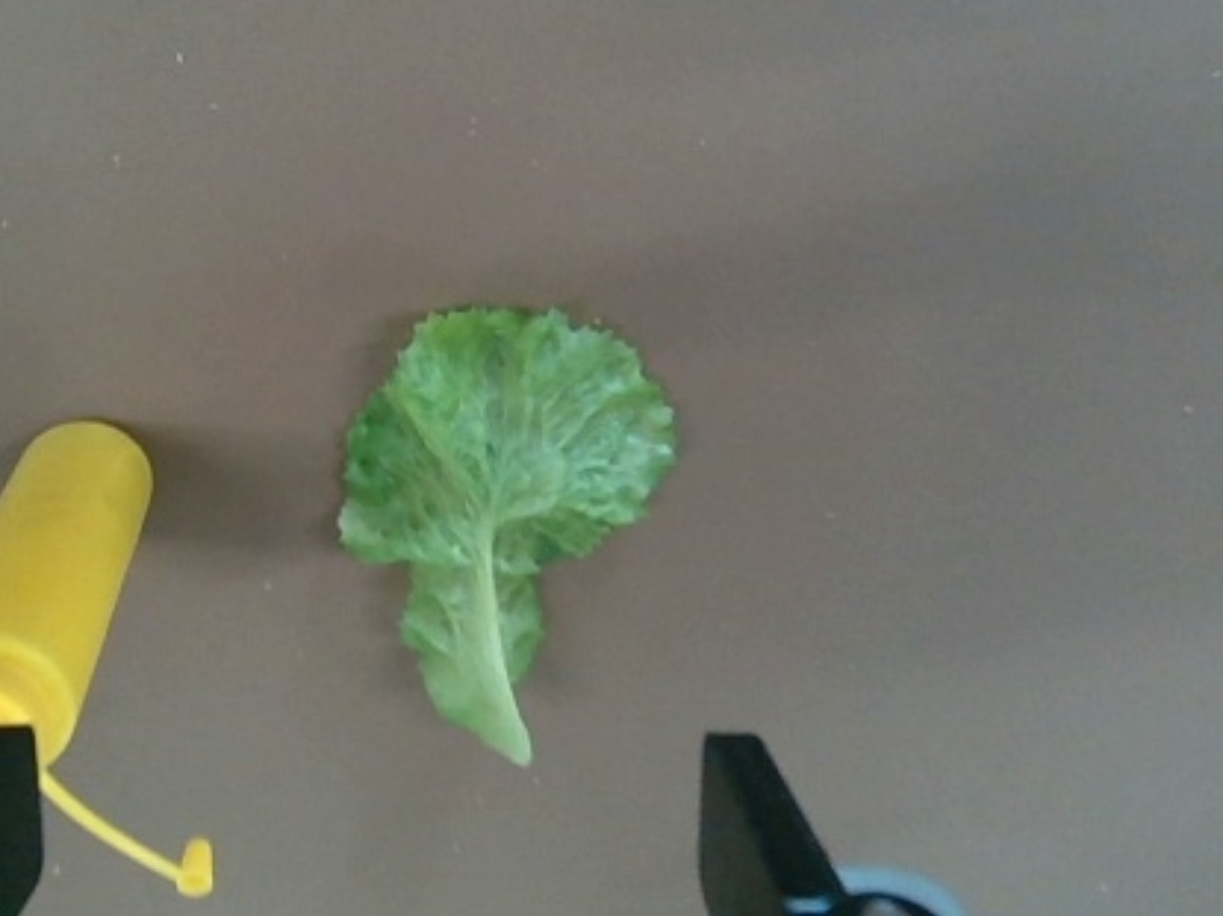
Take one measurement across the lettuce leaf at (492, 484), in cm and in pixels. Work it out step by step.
True size ≈ 13.5 cm
Edges: (414, 648), (570, 324)
Size in the image = sqrt((570 - 414)^2 + (648 - 324)^2) = 360 px
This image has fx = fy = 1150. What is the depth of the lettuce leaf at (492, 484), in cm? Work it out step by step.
Distance from the camera = focal length * true size / size in the image = 1150 * 13.5 / 360 = 43.1 cm
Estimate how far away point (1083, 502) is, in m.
0.45
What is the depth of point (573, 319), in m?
0.41
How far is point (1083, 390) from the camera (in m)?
0.43
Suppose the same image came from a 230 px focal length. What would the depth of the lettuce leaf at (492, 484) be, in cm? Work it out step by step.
Distance from the camera = focal length * true size / size in the image = 230 * 13.5 / 360 = 8.6 cm
